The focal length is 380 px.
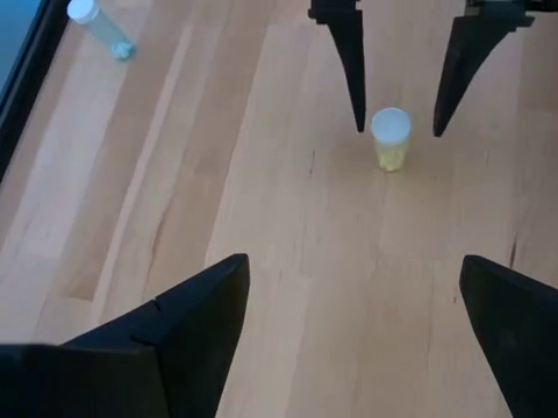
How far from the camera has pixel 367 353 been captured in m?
0.269

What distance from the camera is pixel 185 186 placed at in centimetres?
35.1

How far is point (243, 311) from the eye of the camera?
0.356ft

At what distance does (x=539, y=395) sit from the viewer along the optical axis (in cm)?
6.8

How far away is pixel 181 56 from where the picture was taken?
1.299ft

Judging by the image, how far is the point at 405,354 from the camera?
0.858ft

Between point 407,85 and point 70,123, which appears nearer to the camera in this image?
point 407,85

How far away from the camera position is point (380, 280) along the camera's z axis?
281mm

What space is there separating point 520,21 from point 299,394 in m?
0.275

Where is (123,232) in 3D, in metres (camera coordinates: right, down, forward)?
(-0.139, 0.022, 0.354)

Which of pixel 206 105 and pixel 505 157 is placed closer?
pixel 505 157

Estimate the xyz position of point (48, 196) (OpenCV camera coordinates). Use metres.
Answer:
(-0.223, -0.012, 0.389)

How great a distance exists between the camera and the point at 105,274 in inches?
13.66

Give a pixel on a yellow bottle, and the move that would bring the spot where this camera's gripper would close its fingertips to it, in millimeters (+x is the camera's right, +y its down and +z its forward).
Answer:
[392, 138], offset (54, -67, 137)

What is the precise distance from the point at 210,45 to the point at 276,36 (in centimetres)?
6.8

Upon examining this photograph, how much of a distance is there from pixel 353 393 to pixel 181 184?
0.747 ft

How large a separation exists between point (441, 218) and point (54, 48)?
44.7cm

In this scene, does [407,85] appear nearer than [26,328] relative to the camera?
Yes
